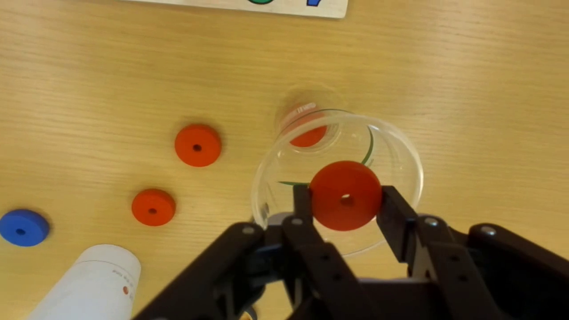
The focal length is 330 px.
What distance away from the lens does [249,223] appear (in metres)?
0.121

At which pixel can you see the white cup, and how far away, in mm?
[95,285], 276 mm

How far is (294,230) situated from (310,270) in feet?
0.101

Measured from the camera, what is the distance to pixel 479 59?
259 mm

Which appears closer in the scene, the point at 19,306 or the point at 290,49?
the point at 290,49

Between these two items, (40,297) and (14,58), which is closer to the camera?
(14,58)

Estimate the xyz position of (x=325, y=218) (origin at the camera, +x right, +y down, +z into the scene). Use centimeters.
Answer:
(2.0, 2.9, 16.7)

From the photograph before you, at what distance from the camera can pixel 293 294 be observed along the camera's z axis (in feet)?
0.369

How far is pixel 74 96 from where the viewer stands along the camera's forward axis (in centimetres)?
24.8

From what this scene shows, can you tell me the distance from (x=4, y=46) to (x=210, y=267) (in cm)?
24.4

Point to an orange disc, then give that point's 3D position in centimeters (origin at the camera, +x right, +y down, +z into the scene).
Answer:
(342, 189), at (2.8, 1.3, 16.2)

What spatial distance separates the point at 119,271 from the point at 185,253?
6.0 cm

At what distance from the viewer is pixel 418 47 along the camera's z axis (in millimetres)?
251

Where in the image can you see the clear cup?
(393, 153)

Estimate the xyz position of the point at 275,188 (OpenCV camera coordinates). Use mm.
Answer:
(-10, 25, 302)

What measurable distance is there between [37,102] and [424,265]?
28.5 centimetres

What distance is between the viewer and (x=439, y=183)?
0.316 meters

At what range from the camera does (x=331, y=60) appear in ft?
0.822

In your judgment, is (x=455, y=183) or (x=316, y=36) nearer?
(x=316, y=36)

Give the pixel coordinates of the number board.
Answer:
[289,6]

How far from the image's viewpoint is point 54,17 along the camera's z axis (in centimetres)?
22.2
